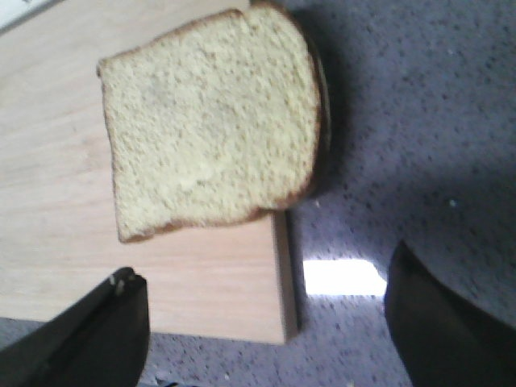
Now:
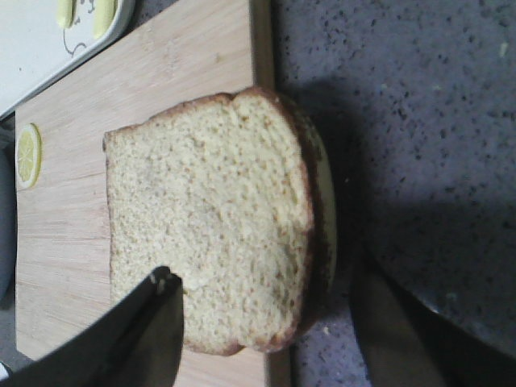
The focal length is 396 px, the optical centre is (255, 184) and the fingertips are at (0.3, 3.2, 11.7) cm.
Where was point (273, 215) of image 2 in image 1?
[284, 100]
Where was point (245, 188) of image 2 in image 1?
[258, 83]
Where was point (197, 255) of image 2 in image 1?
[213, 147]
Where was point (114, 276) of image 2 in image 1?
[119, 190]
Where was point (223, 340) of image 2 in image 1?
[244, 209]
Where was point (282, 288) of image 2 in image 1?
[295, 154]
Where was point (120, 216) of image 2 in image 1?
[122, 134]
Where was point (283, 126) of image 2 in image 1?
[290, 29]
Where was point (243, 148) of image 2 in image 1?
[254, 52]
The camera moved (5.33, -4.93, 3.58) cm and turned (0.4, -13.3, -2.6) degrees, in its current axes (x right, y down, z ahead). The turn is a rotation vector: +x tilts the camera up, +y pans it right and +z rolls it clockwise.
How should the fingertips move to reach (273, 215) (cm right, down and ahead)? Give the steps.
Same point in image 1: (284, 100)
Lens distortion: small
Without the rotation = (284, 100) rotated by (-0.4, 13.3, 2.6) degrees = (384, 103)
Disparity in y = 103 − 215 = -112 px
Pixels from centre = 103 − 184 = -81 px
Depth = (focal length × move down − pixels from centre × move ahead) ÷ disparity = (396 × (-4.93) − (-81) × 3.58) ÷ (-112) = (-1952.28 − (-289.98)) ÷ (-112) = -1662.3 ÷ (-112) = 14.8 cm
Right of the camera = (x − centre x) × depth ÷ focal length = (273 − 255) × 14.8 ÷ 396 = 0.7 cm
Down from the camera = (y − centre y) × depth ÷ focal length = (215 − 184) × 14.8 ÷ 396 = 1.2 cm
From the fingertips = (right, down, depth) − fingertips = (0.7, 1.2, 14.8) − (0.3, 3.2, 11.7) = (0.4, -2.0, 3.1) cm
Between the fingers? no
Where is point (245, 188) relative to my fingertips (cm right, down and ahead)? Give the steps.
Same point in image 1: (258, 83)
Lens distortion: small
Without the rotation = (258, 83) rotated by (-0.4, 13.3, 2.6) degrees = (356, 85)
Disparity in x = 356 − 245 = 111 px
Pixels from centre = 356 − 255 = 101 px
Depth = (focal length × move right − pixels from centre × move ahead) ÷ disparity = (396 × 5.33 − 101 × 3.58) ÷ 111 = (2110.68 − 361.58) ÷ 111 = 1749.1 ÷ 111 = 15.8 cm
Right of the camera = (x − centre x) × depth ÷ focal length = (245 − 255) × 15.8 ÷ 396 = -0.4 cm
Down from the camera = (y − centre y) × depth ÷ focal length = (188 − 184) × 15.8 ÷ 396 = 0.2 cm
From the fingertips = (right, down, depth) − fingertips = (-0.4, 0.2, 15.8) − (0.3, 3.2, 11.7) = (-0.7, -3.0, 4.1) cm
Between the fingers? no
